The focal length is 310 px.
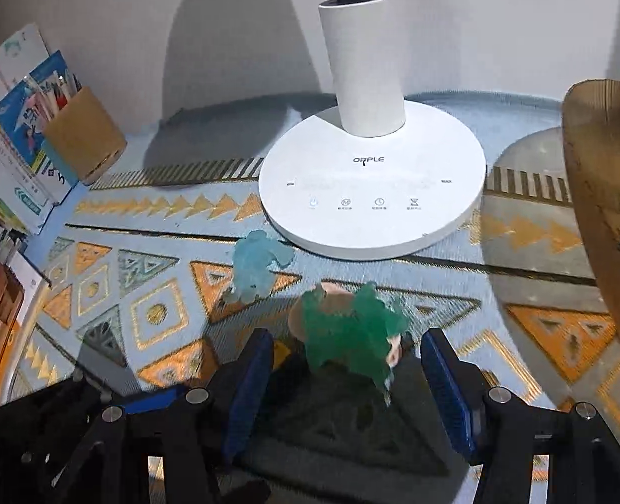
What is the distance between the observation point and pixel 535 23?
0.139 metres

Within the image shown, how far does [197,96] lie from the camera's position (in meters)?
0.322

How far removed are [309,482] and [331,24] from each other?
244 millimetres

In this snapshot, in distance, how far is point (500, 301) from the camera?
13.5 cm

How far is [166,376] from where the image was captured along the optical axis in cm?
16.3

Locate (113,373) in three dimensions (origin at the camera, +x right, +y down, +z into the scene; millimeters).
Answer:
(-142, 84, 173)

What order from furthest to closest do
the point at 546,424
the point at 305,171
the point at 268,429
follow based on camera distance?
1. the point at 305,171
2. the point at 268,429
3. the point at 546,424

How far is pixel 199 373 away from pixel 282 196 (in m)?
0.120

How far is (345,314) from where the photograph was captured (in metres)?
0.131

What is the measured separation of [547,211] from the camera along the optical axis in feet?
0.506

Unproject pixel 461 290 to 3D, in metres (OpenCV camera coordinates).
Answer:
(0.078, 0.020, 0.146)

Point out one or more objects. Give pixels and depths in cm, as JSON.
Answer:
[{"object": "green toy", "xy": [351, 332], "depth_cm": 12.7}]

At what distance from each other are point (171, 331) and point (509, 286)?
0.203 meters

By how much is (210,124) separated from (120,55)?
178 mm

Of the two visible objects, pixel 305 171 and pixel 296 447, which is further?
pixel 305 171

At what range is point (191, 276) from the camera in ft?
0.660

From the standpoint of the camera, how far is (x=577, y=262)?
0.130 metres

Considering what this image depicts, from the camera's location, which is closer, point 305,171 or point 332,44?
point 332,44
